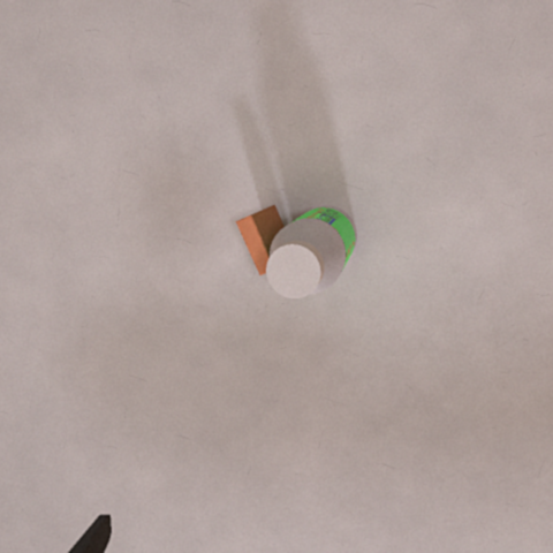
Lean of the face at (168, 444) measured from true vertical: 90 deg
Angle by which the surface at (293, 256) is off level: 0 deg
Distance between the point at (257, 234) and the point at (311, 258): 74 mm
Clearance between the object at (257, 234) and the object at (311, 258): 4 mm
